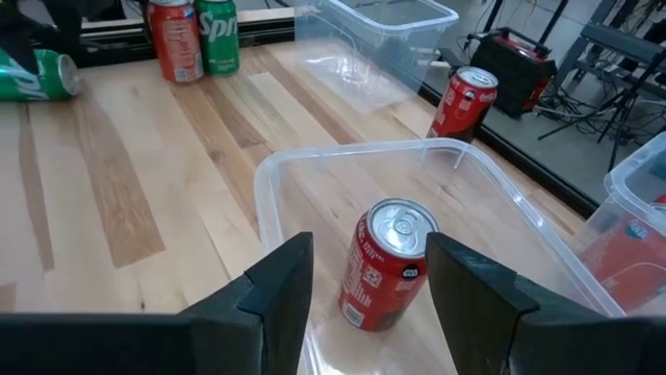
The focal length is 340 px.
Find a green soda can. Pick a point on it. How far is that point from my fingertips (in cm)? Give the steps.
Where the fingertips would meet: at (369, 245), depth ~ 10.9 cm
Green soda can: at (56, 83), depth ~ 45.1 cm
Ahead = object depth - fingertip depth = 45.1 - 10.9 = 34.2 cm
Right of the fingertips ~ -39.2 cm
Down from the fingertips ~ -16.0 cm
Total distance = sqrt(ahead**2 + right**2 + down**2) = sqrt(34.2**2 + (-39.2)**2 + (-16.0)**2) = 54.4 cm
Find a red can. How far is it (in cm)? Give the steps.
Location: (172, 20)
Edges: (154, 44), (197, 36)
Span in pixels = sqrt((197 - 154)**2 + (44 - 36)**2) = 44 px
Physical span ~ 6.4 cm
Distance = focal length * physical span / span in pixels = 340 * 6.4 / 44 = 49.5 cm
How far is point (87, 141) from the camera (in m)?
0.43
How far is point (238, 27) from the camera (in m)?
0.70
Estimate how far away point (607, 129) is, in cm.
230.9
